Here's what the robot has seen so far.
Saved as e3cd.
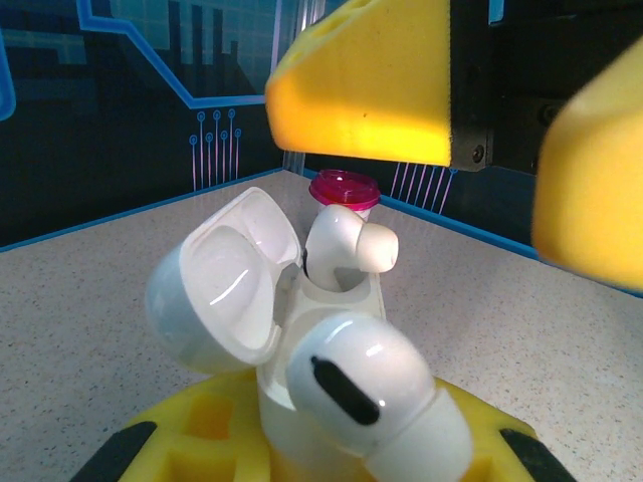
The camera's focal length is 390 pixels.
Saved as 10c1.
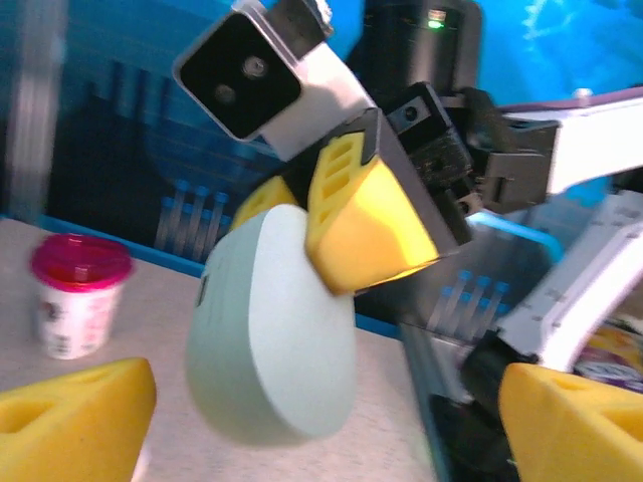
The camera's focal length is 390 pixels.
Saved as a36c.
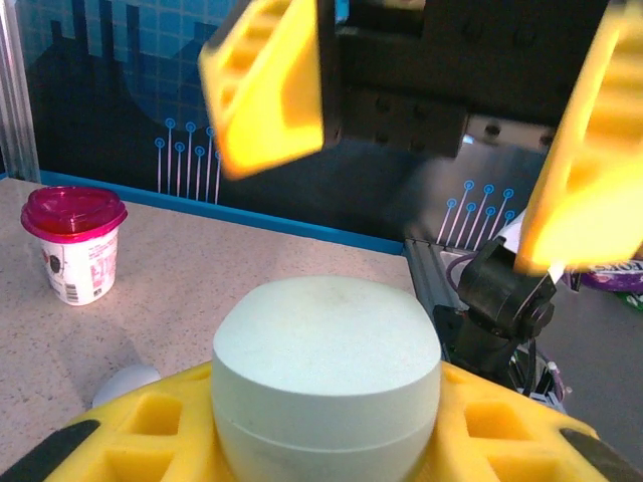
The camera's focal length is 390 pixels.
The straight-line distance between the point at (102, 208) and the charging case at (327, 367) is 0.426 meters.
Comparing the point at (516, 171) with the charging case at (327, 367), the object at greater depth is the point at (516, 171).
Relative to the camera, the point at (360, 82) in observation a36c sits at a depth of 0.159 meters.
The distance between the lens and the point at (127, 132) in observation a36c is 0.690 meters.
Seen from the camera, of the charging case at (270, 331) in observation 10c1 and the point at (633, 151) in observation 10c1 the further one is the point at (633, 151) in observation 10c1.
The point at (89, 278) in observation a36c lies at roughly 0.418 meters from the camera.
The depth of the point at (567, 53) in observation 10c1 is 0.583 meters.
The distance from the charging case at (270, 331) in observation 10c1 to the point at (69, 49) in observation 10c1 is 0.784 meters.
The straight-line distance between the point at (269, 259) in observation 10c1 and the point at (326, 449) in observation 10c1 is 0.374 meters.
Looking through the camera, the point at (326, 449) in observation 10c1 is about 0.396 meters away.
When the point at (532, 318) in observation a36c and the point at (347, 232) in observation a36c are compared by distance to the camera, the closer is the point at (532, 318) in observation a36c.
